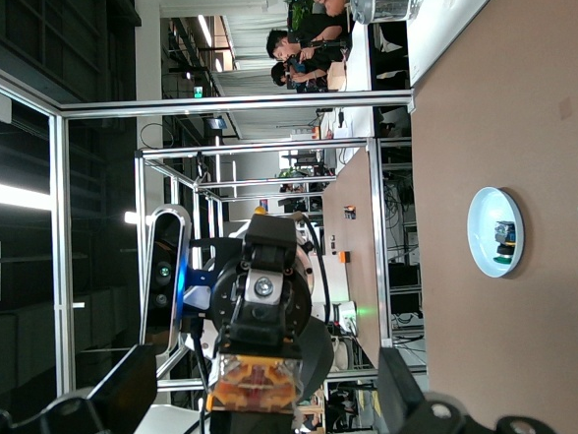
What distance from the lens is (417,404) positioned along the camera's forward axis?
111 mm

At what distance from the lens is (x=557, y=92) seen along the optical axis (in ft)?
1.947

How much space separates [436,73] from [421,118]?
0.165m

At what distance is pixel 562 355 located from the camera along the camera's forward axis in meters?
0.605

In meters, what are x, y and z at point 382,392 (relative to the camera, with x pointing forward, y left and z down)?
(0.138, -0.034, 0.064)

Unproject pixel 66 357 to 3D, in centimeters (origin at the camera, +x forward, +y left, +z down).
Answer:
(122.4, 71.5, 45.2)

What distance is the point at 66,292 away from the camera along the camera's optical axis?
4.112 feet

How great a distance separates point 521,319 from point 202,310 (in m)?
0.656

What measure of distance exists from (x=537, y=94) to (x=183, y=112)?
39.89 inches

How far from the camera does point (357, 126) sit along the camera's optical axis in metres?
2.250

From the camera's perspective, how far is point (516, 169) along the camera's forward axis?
27.97 inches

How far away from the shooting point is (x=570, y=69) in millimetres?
564

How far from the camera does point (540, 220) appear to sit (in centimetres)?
64.6

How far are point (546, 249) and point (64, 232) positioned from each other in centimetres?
134.2

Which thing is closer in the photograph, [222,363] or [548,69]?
[222,363]

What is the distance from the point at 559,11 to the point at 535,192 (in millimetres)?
288

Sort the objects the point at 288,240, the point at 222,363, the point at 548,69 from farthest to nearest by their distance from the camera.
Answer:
the point at 548,69 → the point at 288,240 → the point at 222,363

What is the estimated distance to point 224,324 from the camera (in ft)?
0.547

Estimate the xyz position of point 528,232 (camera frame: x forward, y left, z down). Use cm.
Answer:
(68.1, -43.6, 2.9)

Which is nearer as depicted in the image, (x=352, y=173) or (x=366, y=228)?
(x=366, y=228)

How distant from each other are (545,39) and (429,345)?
36.24 inches

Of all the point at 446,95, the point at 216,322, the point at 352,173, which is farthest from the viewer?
the point at 352,173

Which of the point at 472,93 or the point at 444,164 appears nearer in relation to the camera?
the point at 472,93
